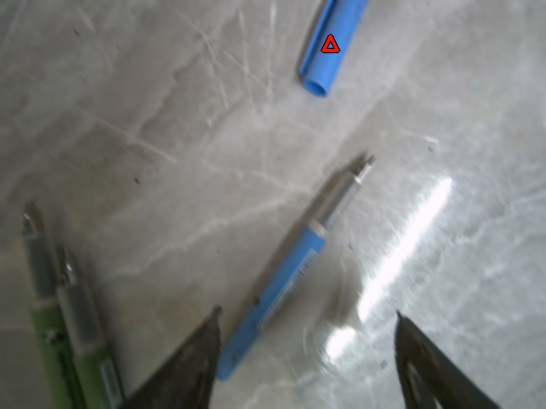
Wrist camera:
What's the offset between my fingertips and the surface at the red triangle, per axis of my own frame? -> 12 millimeters to the right, 101 millimeters up, 62 millimeters forward.
